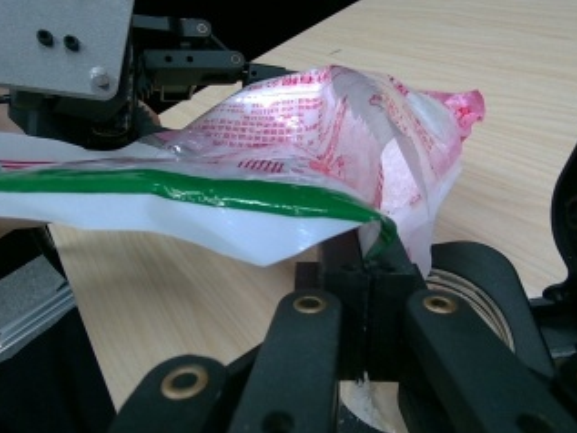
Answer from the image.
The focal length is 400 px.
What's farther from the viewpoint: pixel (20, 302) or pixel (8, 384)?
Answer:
pixel (20, 302)
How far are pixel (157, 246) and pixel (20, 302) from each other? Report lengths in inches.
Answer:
53.0
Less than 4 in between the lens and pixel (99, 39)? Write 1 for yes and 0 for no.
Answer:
0
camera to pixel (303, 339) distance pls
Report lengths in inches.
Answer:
2.5
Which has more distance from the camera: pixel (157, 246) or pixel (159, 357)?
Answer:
pixel (157, 246)
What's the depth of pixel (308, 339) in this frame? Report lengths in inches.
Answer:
2.5
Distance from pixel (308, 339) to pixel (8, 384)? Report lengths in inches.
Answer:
14.5
